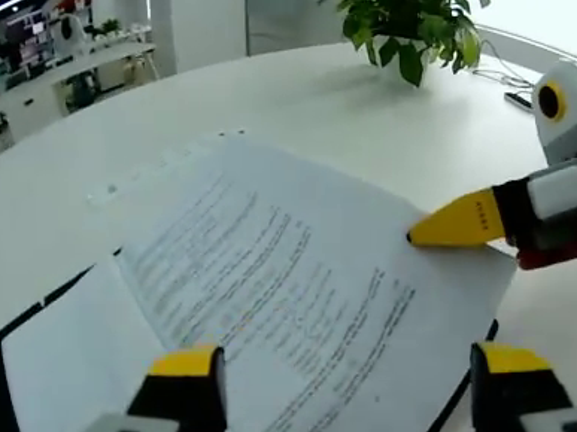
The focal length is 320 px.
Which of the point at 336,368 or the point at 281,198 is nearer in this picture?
the point at 336,368

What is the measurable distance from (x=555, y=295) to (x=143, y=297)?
381 millimetres

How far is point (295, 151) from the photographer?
44.5cm

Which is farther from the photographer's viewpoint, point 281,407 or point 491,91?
point 491,91

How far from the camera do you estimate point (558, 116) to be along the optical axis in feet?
0.45

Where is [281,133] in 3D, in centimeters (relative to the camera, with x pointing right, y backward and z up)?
(-1.4, -49.8, 13.3)

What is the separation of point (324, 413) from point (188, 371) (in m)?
0.12

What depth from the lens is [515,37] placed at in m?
1.45

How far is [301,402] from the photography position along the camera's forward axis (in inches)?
6.91

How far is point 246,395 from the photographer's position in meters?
0.18

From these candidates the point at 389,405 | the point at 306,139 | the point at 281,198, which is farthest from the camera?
the point at 306,139

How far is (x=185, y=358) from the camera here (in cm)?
9.5

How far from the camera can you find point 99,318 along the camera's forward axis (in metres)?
0.23

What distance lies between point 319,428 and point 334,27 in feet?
9.74

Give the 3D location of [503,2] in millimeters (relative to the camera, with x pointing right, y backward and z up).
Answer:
(1392, -1401, 1495)

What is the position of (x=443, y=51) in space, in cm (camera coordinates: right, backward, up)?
(38.1, -65.4, 42.7)

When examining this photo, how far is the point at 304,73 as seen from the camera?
80.3 cm

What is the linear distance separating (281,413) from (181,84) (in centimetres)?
86.3

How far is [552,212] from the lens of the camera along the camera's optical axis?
10.8 cm

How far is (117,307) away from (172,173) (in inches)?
8.90

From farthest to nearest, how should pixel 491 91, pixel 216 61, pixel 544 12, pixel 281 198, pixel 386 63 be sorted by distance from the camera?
pixel 216 61 > pixel 544 12 > pixel 491 91 > pixel 386 63 > pixel 281 198

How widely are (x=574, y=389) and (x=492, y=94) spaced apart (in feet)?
2.71
